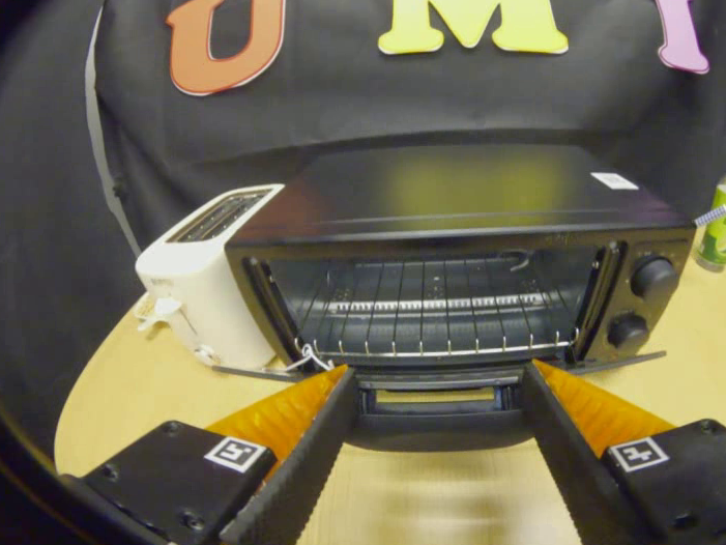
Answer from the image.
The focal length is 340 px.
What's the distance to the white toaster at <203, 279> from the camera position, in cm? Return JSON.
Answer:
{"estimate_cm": 27.1}
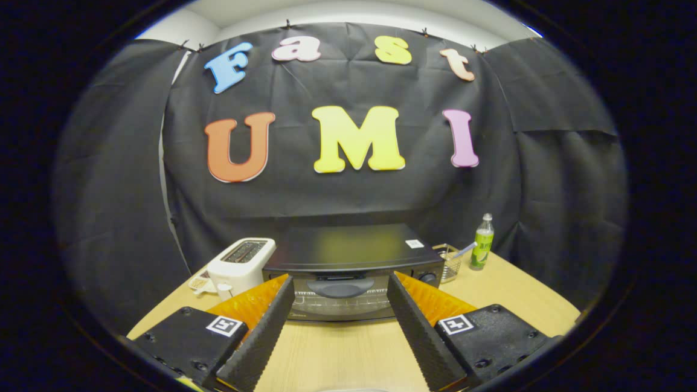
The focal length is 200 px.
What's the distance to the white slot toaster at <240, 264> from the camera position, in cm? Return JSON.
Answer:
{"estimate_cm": 34.1}
